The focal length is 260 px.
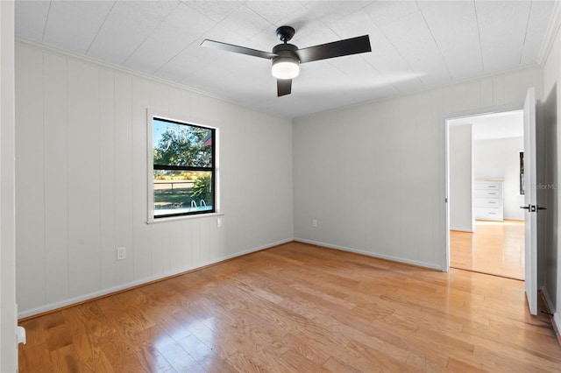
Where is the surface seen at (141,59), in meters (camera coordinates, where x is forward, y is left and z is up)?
(2.59, 1.38, 1.27)

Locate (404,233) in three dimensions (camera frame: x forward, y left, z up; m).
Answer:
(3.68, -1.75, -0.66)

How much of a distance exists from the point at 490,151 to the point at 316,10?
815cm

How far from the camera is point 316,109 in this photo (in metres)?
4.44

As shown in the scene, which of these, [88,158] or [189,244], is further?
[189,244]

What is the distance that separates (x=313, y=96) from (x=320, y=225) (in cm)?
221

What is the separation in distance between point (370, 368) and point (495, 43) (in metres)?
2.86

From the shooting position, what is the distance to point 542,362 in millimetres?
1666

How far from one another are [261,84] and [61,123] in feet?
6.89

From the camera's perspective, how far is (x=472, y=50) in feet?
8.03

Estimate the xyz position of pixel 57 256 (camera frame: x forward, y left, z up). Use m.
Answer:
(2.40, 2.05, -0.65)

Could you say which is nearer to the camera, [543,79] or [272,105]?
[543,79]

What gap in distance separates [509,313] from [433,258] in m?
1.17

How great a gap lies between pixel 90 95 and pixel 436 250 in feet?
14.4

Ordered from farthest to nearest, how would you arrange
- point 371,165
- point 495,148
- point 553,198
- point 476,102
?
point 495,148 > point 371,165 > point 476,102 > point 553,198

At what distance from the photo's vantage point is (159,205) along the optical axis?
3215mm

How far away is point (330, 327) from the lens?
2.08 metres

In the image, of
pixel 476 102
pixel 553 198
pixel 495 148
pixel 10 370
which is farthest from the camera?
pixel 495 148

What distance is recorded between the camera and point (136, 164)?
9.58ft

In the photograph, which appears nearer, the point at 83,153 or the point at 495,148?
the point at 83,153

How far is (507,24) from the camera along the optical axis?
2033 millimetres

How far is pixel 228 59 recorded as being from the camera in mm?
2607

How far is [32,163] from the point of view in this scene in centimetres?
227
